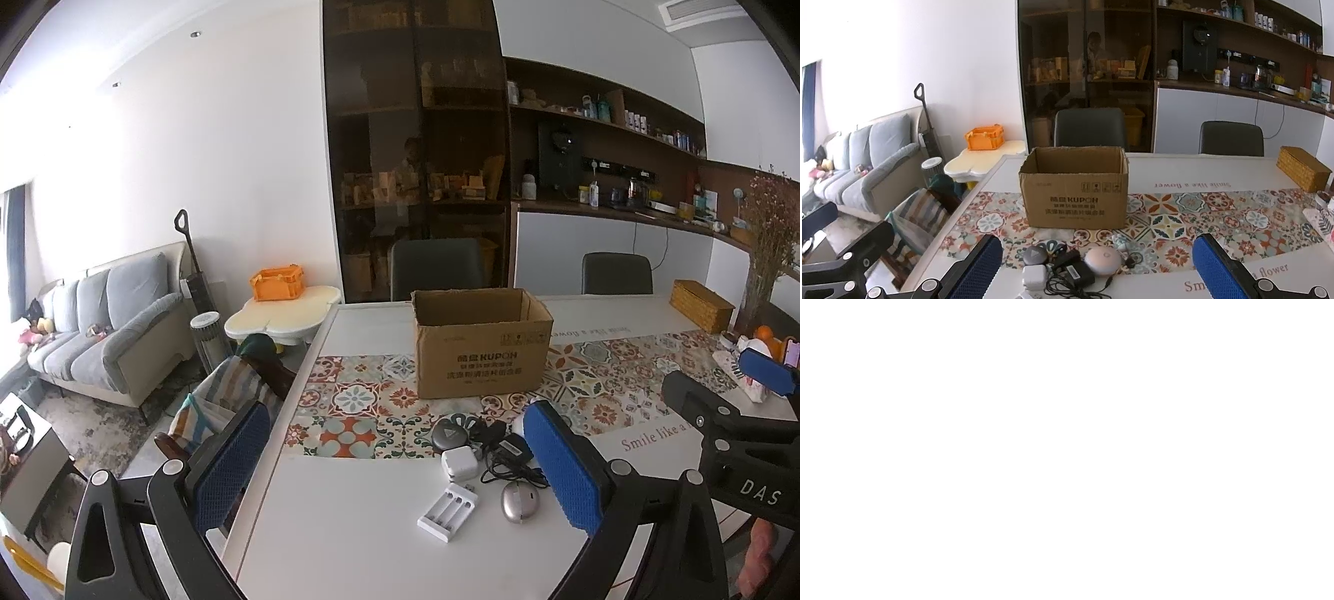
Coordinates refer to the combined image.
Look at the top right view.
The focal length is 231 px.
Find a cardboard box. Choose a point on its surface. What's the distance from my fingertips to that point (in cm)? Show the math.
Where the fingertips would meet: at (1099, 234), depth ≈ 12.9 cm
Cardboard box: at (1074, 189), depth ≈ 47.5 cm
Forward = object depth − fingertip depth = 47.5 − 12.9 = 34.6 cm
Right of the fingertips ≈ -5.0 cm
Down from the fingertips ≈ 0.4 cm
Total distance = √(forward² + right² + down²) = √(34.6² + (-5.0)² + 0.4²) = 35.0 cm
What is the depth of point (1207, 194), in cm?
65.1
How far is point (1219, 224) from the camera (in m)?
0.524
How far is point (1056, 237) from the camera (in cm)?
50.8
